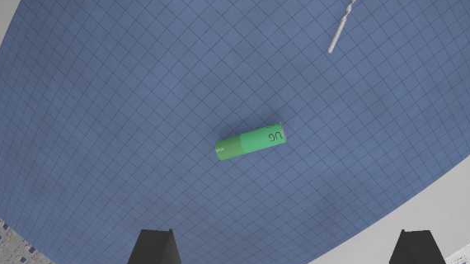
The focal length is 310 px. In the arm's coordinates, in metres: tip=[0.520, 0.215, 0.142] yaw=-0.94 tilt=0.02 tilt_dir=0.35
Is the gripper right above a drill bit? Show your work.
Drill bit: pixel (344, 19)
Going straight down, the gripper lands at: (281, 142)
Gap right in the image ≈ 0.040 m
Gap up in the image ≈ 0.085 m
Image right, in the arm's axes = (cos(yaw), sin(yaw)) = (cos(-0.94), sin(-0.94)) = (0.590, -0.808)
Image up, in the arm's axes = (-sin(yaw), cos(yaw)) = (0.808, 0.590)
Move = gap right × image right + gap up × image up = 0.040 × (0.590, -0.808) + 0.085 × (0.808, 0.590) = (0.092, 0.018) m
Goal = tip + move = (0.520, 0.215) + (0.092, 0.018) = (0.612, 0.233) m
Distance to move = √(0.092² + 0.018²) = 0.094 m
Lined up (within 0.02 m)? 0.094 ≥ 0.02, so no
